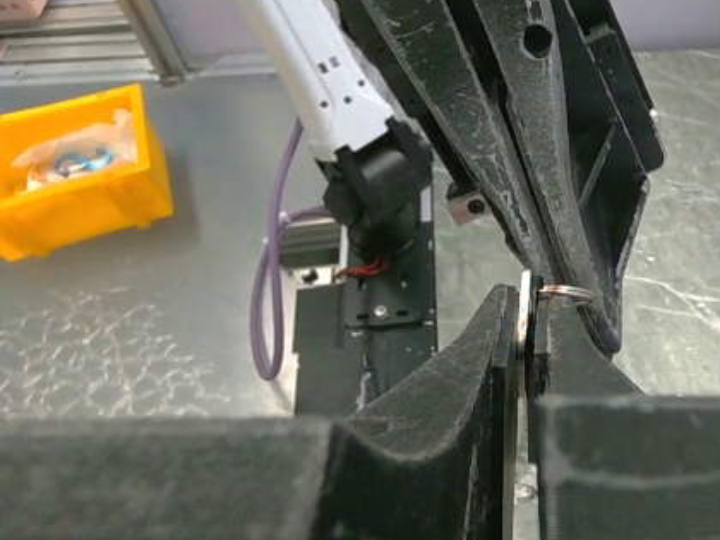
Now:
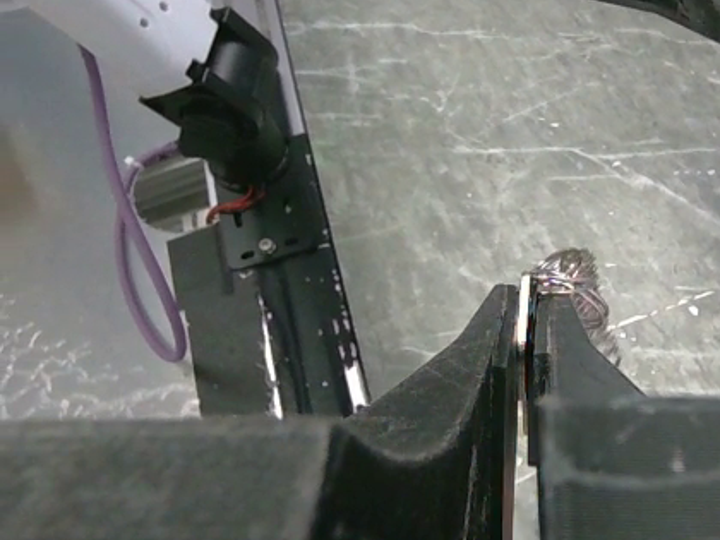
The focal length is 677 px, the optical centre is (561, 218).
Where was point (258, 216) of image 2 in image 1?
[378, 285]
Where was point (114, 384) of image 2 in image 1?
[224, 404]
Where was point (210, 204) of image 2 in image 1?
[339, 265]
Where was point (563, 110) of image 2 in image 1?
[659, 247]
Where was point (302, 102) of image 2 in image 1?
[435, 194]
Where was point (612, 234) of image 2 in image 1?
[687, 367]
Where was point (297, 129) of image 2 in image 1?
[425, 217]
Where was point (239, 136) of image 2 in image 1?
[388, 214]
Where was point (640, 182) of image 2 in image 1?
out of view
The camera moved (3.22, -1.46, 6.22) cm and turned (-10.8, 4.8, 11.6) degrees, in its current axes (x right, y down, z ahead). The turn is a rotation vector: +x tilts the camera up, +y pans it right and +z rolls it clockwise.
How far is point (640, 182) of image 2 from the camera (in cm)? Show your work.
In image 1: out of view, so can't triangulate
Depth by eye ≈ 58.2 cm
